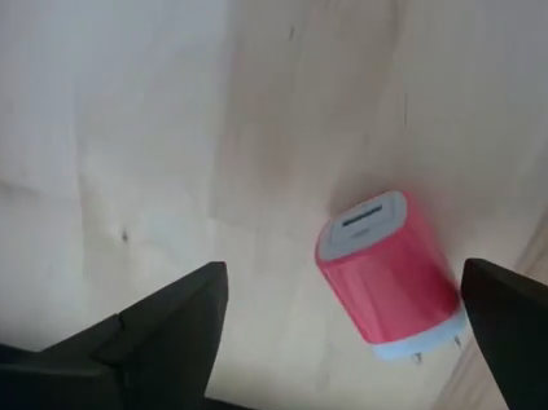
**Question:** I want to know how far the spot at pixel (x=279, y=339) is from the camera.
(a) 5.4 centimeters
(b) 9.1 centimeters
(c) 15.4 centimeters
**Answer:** (c) 15.4 centimeters

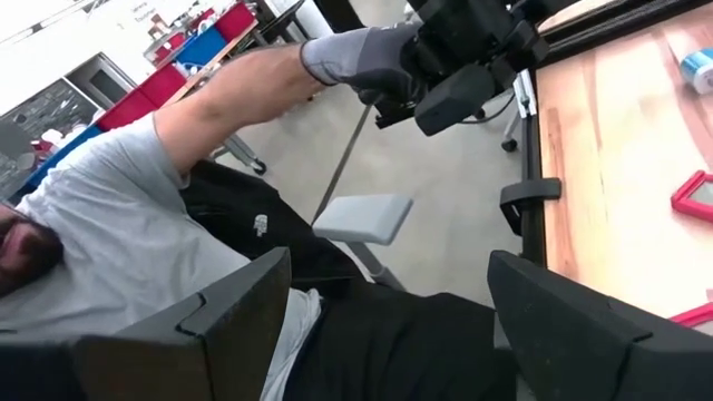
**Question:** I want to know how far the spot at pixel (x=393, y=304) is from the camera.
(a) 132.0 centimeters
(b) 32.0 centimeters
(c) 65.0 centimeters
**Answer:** (c) 65.0 centimeters

